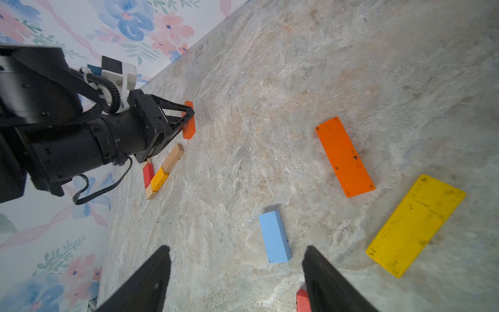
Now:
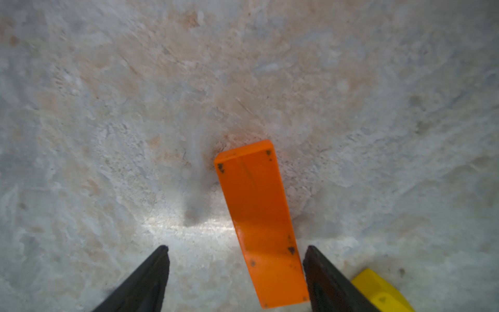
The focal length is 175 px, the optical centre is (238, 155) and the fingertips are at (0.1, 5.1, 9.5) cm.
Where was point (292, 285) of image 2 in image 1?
[361, 178]
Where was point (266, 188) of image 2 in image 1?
[337, 132]
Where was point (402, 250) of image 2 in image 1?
[443, 160]
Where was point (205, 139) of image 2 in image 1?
[311, 126]
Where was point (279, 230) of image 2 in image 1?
[347, 149]
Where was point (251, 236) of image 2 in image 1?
[334, 154]
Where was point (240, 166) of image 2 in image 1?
[324, 126]
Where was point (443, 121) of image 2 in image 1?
[427, 90]
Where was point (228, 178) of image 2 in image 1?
[320, 131]
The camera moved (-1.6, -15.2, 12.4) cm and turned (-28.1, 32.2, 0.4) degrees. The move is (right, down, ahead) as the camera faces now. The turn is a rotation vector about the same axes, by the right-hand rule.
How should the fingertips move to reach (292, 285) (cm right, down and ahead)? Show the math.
In image 1: (361, 178)
Lens distortion: small
With the camera's turn undone = (361, 178) rotated by (28.1, -32.2, -0.4) degrees = (248, 90)
Parallax in y = 90 − 285 = -195 px
Pixels from centre = 90 − 155 = -65 px
Depth = (focal length × move down − pixels from centre × move ahead) ÷ parallax = (175 × (-15.2) − (-65) × 12.4) ÷ (-195) = (-2660 − (-806)) ÷ (-195) = -1854 ÷ (-195) = 9.5 cm
Right of the camera ≈ 3.0 cm
Down from the camera ≈ 6.6 cm
From the fingertips = (right, down, depth) − fingertips = (3.0, 6.6, 9.5) − (0.1, 5.1, 9.5) = (2.9, 1.5, 0.0) cm
Is that point where the fingertips would close? maybe
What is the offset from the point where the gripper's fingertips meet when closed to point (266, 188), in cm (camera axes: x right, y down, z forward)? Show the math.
In image 1: (337, 132)
Lens distortion: small
With the camera's turn undone = (337, 132) rotated by (28.1, -32.2, -0.4) degrees = (235, 39)
Parallax in y = 39 − 188 = -149 px
Pixels from centre = 39 − 155 = -116 px
Depth = (focal length × move down − pixels from centre × move ahead) ÷ parallax = (175 × (-15.2) − (-116) × 12.4) ÷ (-149) = (-2660 − (-1438.4)) ÷ (-149) = -1221.6 ÷ (-149) = 8.2 cm
Right of the camera = (x − centre x) × depth ÷ focal length = (266 − 238) × 8.2 ÷ 175 = 1.3 cm
Down from the camera = (y − centre y) × depth ÷ focal length = (188 − 155) × 8.2 ÷ 175 = 1.5 cm
From the fingertips = (right, down, depth) − fingertips = (1.3, 1.5, 8.2) − (0.1, 5.1, 9.5) = (1.2, -3.6, -1.3) cm
Is that point where the fingertips would close? no
